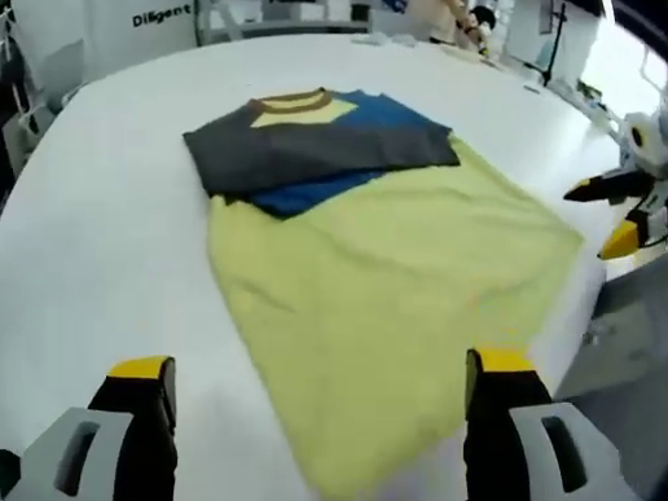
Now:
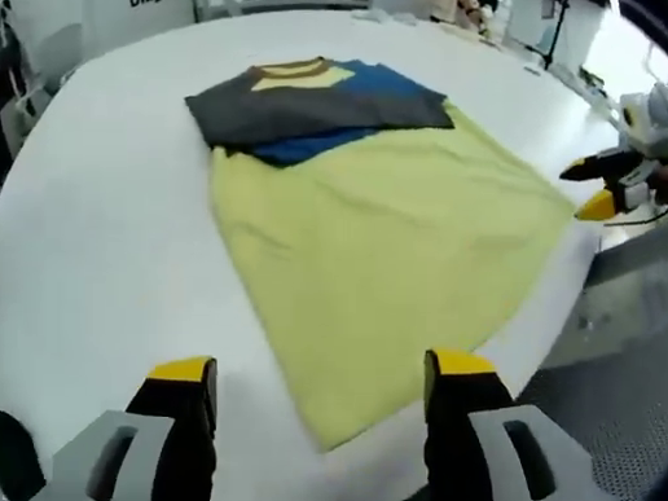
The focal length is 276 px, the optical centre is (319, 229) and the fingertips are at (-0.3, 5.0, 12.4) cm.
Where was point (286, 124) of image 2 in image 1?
[286, 169]
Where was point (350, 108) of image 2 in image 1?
[352, 147]
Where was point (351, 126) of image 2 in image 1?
[354, 168]
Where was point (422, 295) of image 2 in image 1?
[426, 351]
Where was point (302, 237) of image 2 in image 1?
[304, 298]
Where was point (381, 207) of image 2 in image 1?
[386, 261]
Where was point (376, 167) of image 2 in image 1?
[380, 215]
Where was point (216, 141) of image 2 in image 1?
[215, 189]
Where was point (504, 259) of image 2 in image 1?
[510, 305]
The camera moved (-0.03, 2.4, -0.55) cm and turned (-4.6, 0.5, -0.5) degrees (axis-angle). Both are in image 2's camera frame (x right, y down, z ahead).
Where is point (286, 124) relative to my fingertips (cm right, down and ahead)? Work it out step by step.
In image 1: (286, 169)
Lens distortion: too large to triangulate
Estimated depth ≈ 25.2 cm
Right of the camera ≈ -3.1 cm
Down from the camera ≈ -10.2 cm
Offset = (right, down, depth) − fingertips = (-3.1, -10.2, 25.2) − (-0.3, 5.0, 12.4) = (-2.8, -15.2, 12.8) cm
Would the fingertips close on that exact spot? no
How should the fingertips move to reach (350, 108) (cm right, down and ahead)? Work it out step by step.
In image 1: (352, 147)
Lens distortion: too large to triangulate
Estimated depth ≈ 28.9 cm
Right of the camera ≈ 3.5 cm
Down from the camera ≈ -13.8 cm
Offset = (right, down, depth) − fingertips = (3.5, -13.8, 28.9) − (-0.3, 5.0, 12.4) = (3.8, -18.8, 16.5) cm
Would the fingertips close on that exact spot? no
